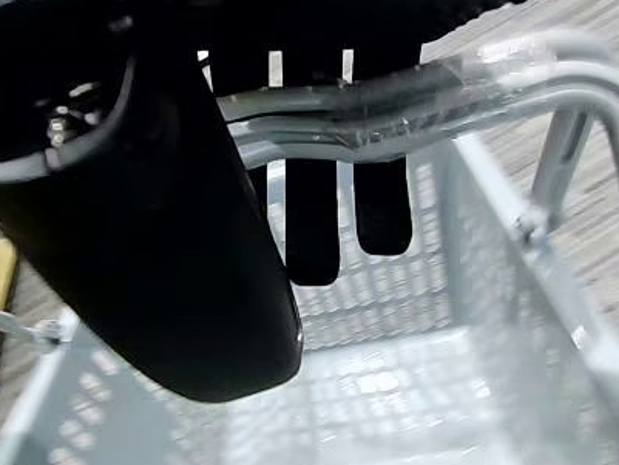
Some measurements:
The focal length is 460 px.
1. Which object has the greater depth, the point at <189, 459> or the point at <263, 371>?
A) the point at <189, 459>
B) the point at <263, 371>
A
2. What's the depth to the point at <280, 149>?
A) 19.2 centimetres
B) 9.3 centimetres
B
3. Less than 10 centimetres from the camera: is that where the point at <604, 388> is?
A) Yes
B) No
B
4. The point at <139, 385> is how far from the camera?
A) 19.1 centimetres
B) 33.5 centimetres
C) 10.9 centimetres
B
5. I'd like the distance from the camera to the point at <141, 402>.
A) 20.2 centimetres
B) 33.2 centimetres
B
